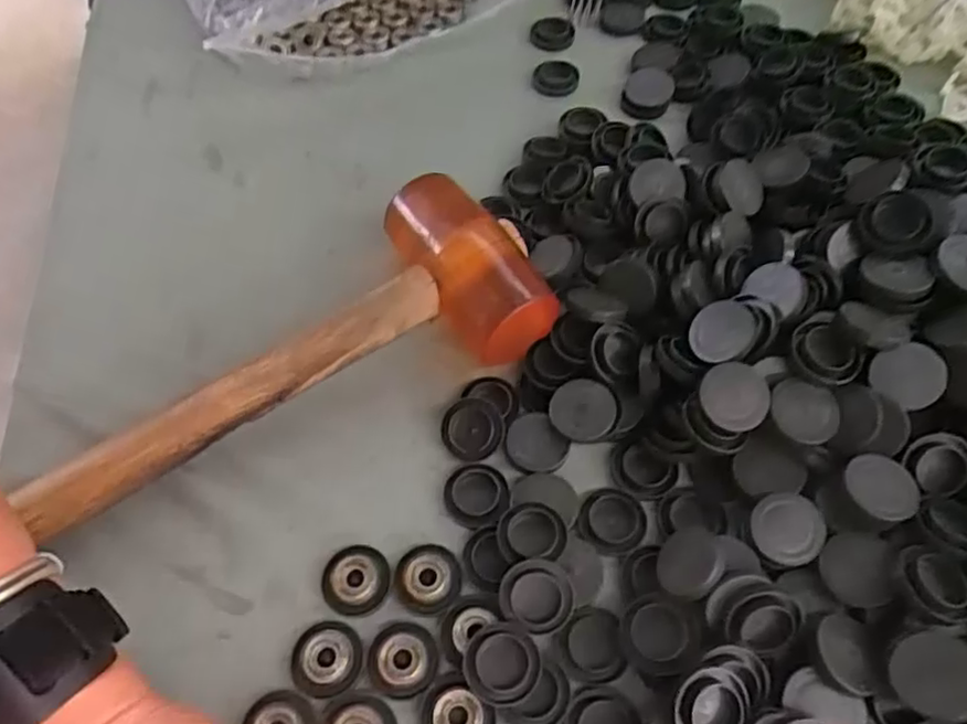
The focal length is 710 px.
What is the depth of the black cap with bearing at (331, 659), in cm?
32.0
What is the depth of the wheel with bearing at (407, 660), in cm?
31.7
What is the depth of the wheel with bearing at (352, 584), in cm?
33.8
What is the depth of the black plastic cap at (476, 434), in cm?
37.1
